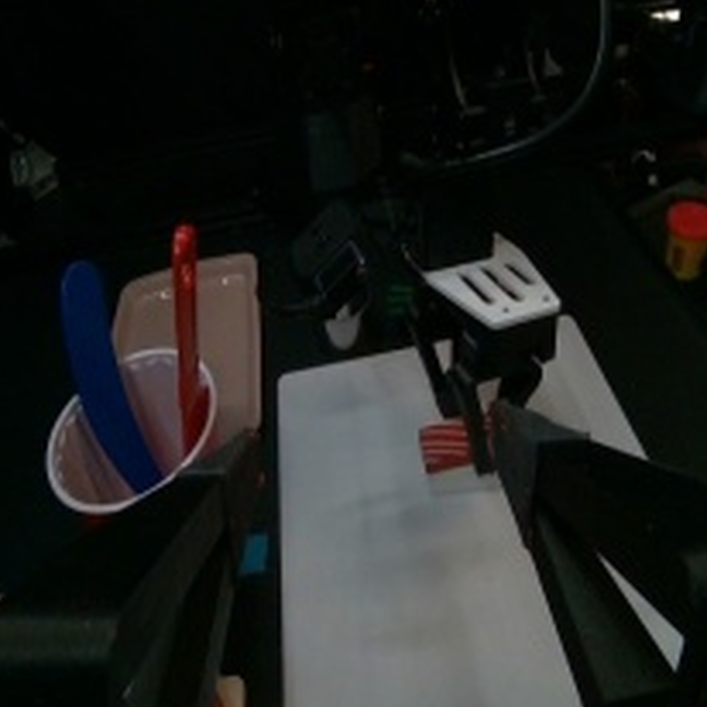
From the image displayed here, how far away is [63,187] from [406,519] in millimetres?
604

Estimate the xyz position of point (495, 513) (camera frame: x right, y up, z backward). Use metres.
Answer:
(0.099, -0.083, -0.371)

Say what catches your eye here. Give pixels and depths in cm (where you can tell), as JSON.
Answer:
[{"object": "red cup", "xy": [173, 396]}, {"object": "sushi", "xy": [444, 451], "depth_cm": 37.7}]

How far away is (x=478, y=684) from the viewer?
0.309m

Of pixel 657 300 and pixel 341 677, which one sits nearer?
pixel 341 677

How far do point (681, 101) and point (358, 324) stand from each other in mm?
507

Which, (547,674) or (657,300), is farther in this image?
(657,300)

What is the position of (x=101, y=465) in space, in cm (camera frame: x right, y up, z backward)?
(-15.4, -5.1, -33.1)

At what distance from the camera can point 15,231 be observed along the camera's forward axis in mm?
673

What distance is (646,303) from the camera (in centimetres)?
47.6

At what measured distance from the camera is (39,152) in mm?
741

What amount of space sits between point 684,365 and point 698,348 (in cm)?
2.2

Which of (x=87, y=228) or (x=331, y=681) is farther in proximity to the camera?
(x=87, y=228)

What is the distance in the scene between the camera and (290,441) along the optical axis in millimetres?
430

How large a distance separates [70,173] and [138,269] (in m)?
0.245

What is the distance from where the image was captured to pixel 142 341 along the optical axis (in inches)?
20.68

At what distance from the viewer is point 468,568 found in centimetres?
35.1

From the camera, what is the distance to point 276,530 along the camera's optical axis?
38.4 cm
